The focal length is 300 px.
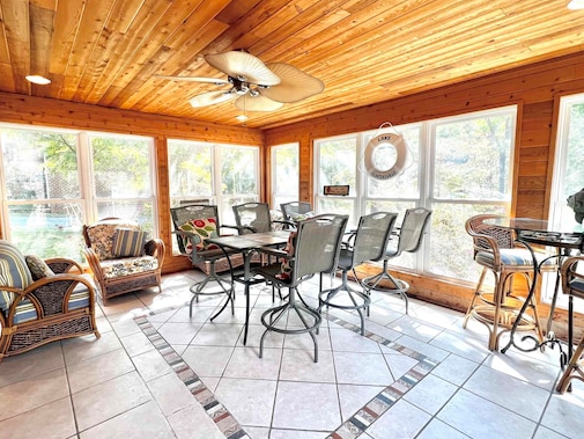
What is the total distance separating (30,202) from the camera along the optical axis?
348 cm

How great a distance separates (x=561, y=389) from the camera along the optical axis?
194cm

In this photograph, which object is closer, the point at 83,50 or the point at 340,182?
the point at 83,50

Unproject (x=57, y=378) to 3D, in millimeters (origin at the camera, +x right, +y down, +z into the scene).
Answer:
(-1630, 1097, 2038)

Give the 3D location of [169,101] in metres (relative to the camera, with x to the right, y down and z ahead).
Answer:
(-1.51, -1.45, 3.62)

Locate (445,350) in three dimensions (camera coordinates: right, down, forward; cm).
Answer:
(123, 105, 247)

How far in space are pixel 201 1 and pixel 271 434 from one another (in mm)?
2406

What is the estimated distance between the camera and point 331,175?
15.1ft

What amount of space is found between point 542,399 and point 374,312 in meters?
1.47

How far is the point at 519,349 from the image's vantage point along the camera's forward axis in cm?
244

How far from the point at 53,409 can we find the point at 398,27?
323cm

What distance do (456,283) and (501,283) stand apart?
999mm

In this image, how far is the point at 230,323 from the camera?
2.89 meters

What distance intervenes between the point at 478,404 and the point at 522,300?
4.40 ft

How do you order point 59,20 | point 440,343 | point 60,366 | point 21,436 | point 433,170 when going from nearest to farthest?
point 21,436, point 59,20, point 60,366, point 440,343, point 433,170

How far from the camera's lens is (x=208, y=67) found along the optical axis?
258cm

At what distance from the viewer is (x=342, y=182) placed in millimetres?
4471

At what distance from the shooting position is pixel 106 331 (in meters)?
2.71

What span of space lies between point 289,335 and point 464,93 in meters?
3.02

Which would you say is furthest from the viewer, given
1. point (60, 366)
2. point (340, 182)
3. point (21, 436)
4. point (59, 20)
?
point (340, 182)

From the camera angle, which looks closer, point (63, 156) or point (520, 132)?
point (520, 132)

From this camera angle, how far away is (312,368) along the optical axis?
2184mm

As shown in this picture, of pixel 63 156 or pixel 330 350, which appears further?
pixel 63 156
